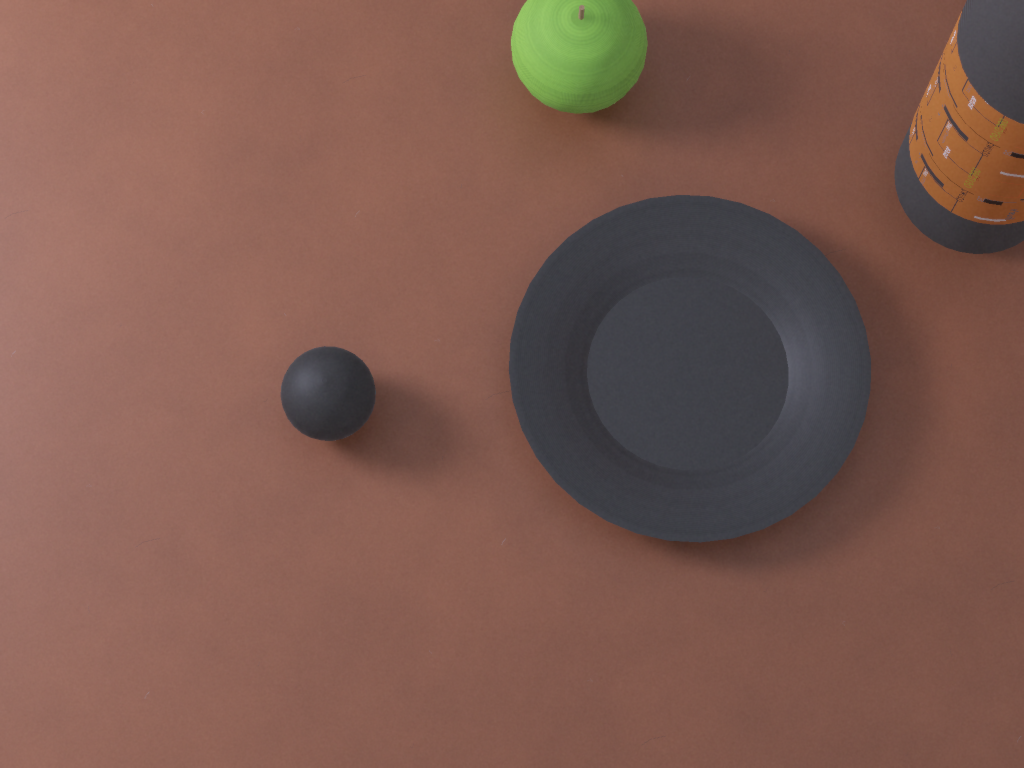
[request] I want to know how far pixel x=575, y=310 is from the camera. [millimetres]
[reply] 1000
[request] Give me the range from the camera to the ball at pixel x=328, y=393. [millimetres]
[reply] 956
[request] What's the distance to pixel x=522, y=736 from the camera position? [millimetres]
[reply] 956
